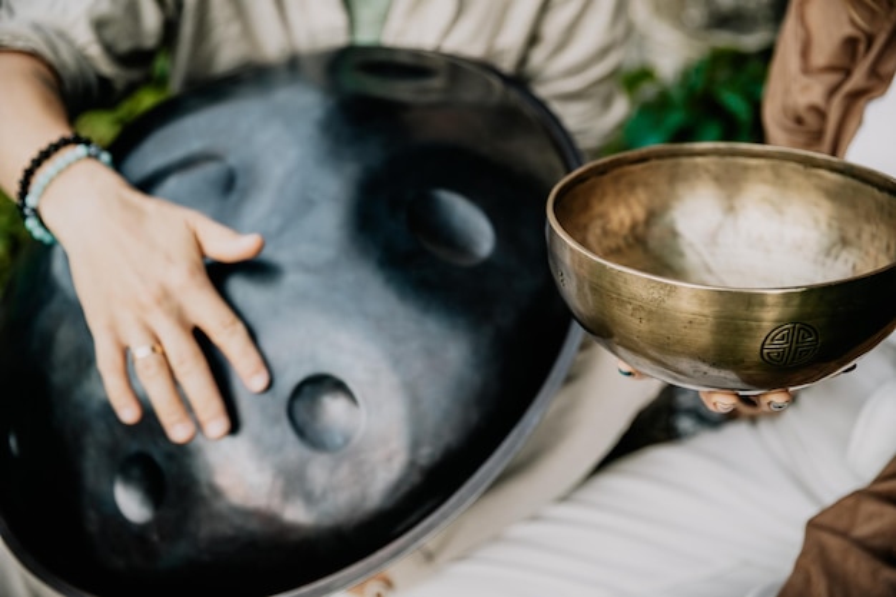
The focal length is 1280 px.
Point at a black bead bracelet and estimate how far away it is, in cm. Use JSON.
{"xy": [42, 162], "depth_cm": 83.6}
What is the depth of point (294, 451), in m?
0.774
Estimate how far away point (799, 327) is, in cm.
62.5
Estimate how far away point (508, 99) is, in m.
0.909
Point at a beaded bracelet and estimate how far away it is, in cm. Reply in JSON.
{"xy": [47, 179], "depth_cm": 83.5}
